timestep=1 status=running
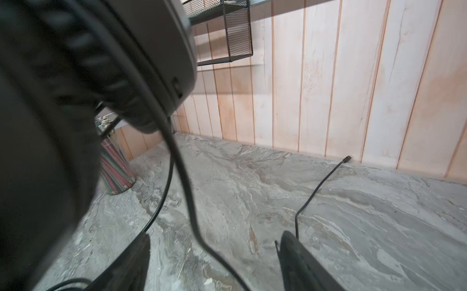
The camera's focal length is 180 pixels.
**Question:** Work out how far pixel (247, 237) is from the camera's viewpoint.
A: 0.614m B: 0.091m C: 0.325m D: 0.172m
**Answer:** C

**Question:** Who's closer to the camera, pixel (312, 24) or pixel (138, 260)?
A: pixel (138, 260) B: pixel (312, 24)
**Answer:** A

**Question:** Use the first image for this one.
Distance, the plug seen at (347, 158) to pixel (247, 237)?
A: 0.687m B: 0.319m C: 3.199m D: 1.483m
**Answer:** B

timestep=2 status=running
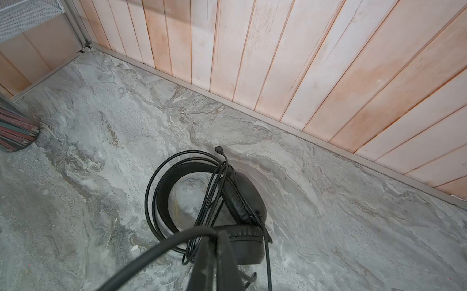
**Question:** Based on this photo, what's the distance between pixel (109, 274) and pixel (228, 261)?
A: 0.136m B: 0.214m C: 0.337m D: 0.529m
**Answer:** C

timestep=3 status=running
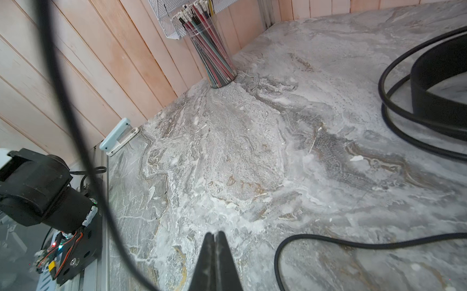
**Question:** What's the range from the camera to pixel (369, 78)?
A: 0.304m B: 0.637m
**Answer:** A

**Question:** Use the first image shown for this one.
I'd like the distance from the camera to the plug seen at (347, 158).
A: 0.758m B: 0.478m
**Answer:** B

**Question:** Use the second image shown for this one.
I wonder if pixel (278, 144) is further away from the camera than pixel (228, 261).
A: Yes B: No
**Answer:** A

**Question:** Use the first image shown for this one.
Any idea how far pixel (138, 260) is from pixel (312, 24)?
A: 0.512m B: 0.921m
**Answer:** A

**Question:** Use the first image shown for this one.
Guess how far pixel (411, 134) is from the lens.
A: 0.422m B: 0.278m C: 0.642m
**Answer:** A

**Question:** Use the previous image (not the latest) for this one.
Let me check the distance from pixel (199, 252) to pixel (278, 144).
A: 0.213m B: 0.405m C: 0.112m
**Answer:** B

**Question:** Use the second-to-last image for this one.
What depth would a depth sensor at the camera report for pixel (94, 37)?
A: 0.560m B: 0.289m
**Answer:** A

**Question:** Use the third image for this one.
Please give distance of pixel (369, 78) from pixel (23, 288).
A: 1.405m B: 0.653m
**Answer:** B

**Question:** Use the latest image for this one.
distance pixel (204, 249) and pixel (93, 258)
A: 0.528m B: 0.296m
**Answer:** B

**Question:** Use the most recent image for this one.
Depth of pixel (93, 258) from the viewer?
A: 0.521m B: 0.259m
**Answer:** B

